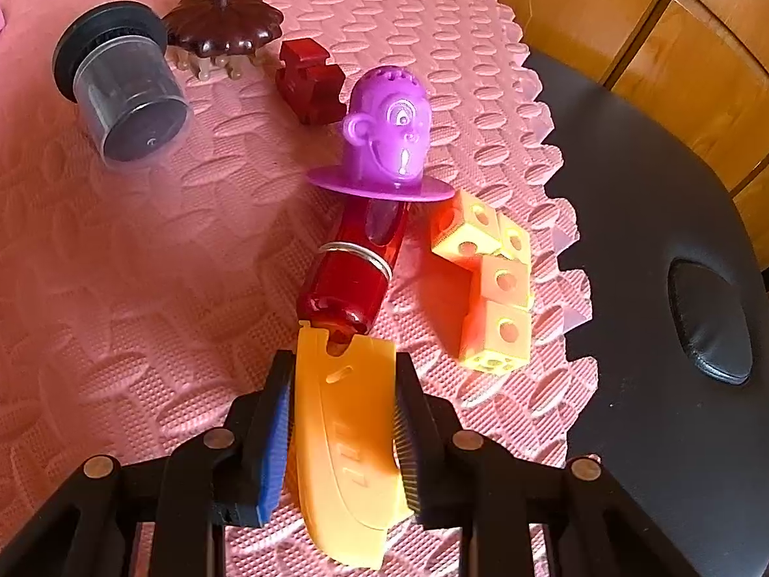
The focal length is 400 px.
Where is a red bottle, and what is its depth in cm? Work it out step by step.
Pixel: (350, 273)
Edge pixels: (318, 250), (390, 279)
Apparent size = √((390 - 318)² + (279 - 250)²) = 78 px
True size ≈ 2.6 cm
Depth = focal length · true size / apparent size = 400 · 2.6 / 78 = 13.3 cm
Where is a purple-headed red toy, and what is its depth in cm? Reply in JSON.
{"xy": [387, 124], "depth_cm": 13.3}
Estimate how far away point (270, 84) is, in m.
0.200
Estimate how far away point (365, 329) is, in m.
0.124
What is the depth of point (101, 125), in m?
0.128
